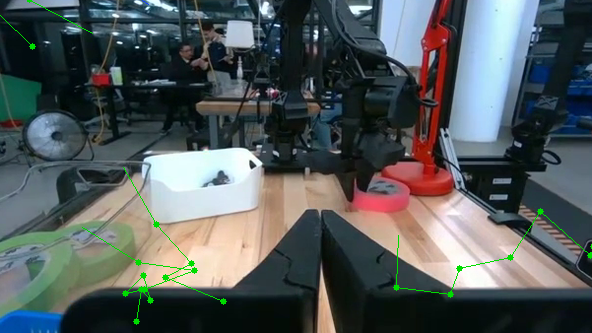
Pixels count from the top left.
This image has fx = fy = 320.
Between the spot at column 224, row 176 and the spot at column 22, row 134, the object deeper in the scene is the spot at column 22, row 134.
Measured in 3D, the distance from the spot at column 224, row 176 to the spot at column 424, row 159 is 42 centimetres.
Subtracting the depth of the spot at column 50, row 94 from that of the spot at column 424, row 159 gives -366 centimetres.
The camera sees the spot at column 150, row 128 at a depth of 485 centimetres.
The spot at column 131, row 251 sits 42 centimetres from the camera.
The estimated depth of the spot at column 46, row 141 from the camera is 326 centimetres.
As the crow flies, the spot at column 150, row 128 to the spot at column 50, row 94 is 134 centimetres.
